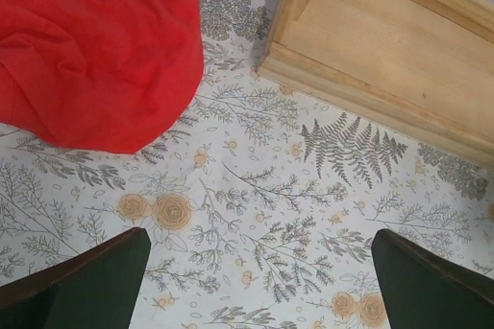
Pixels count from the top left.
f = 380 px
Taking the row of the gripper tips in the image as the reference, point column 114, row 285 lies below it.
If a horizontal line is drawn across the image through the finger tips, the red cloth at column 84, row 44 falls above it.
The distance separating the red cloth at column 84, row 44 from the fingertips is 32.6 centimeters.
